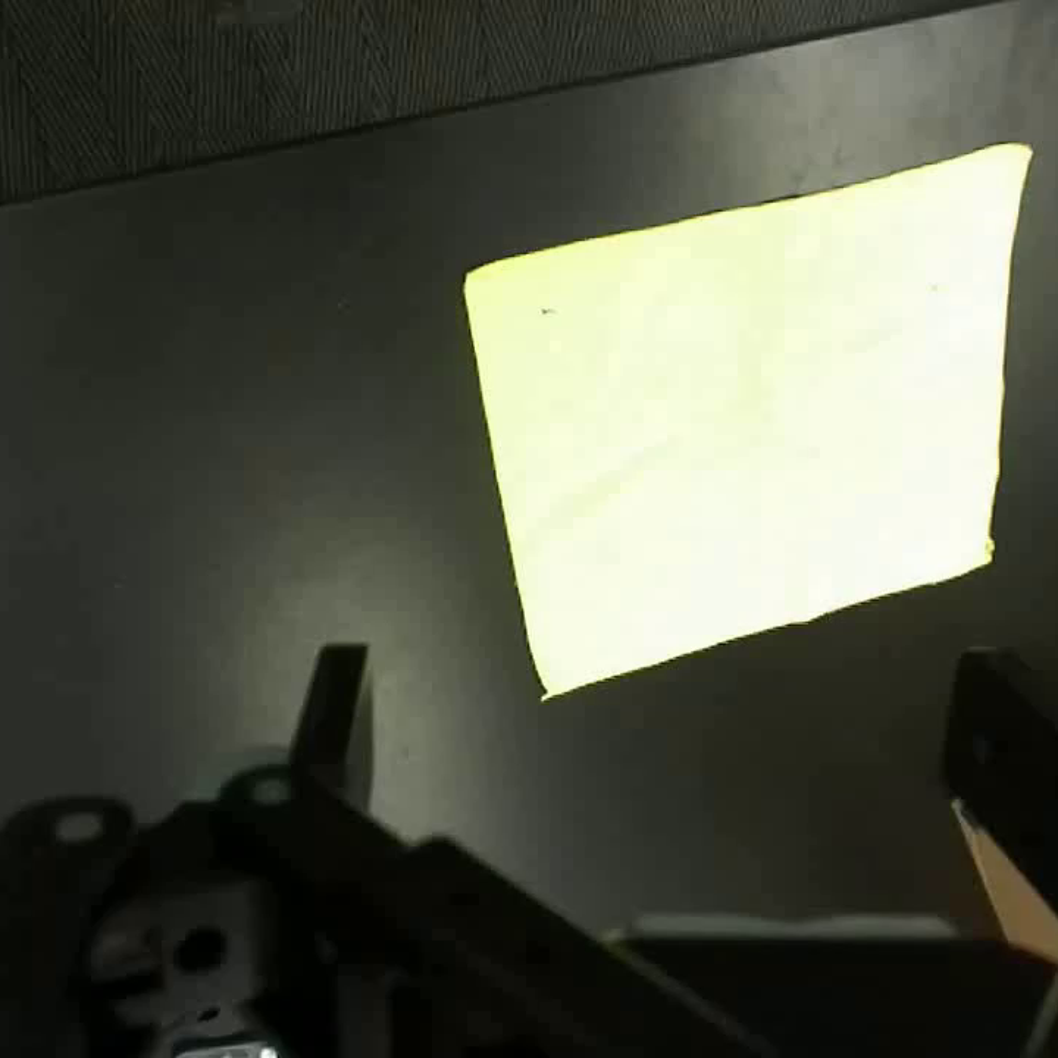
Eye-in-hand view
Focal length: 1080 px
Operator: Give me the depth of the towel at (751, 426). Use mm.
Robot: Around 707 mm.
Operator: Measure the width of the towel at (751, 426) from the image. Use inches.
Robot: Roughly 14.2 in.
